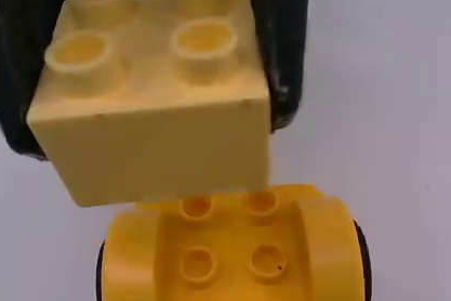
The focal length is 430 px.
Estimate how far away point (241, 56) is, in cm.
6.3
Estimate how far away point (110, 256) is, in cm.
9.2
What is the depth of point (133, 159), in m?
0.065
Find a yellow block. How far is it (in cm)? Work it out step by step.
Pixel: (151, 105)
Edges: (35, 96), (264, 75)
Span in pixels = √((264 − 35)² + (96 − 75)²) = 230 px
Physical span ≈ 3.3 cm
Distance = focal length × physical span / span in pixels = 430 × 3.3 / 230 = 6.2 cm
